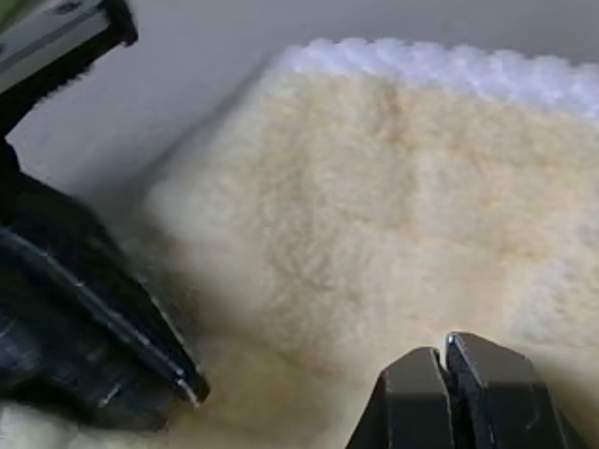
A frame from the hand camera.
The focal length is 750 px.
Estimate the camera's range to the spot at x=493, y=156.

0.108 m

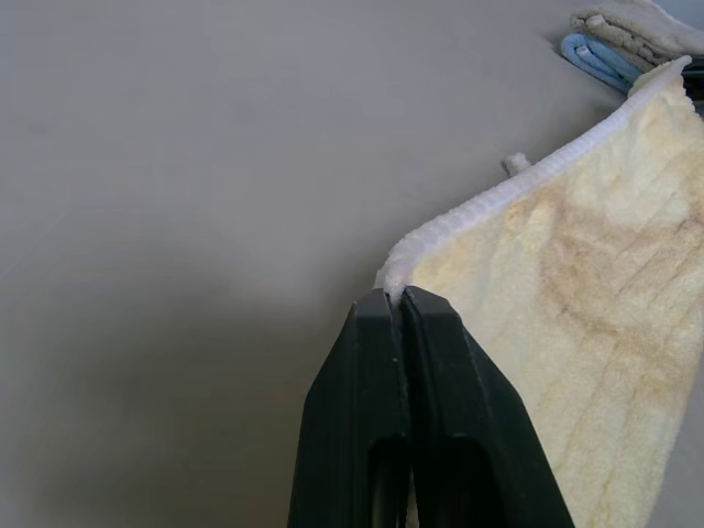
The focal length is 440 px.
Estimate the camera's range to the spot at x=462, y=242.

0.121 m

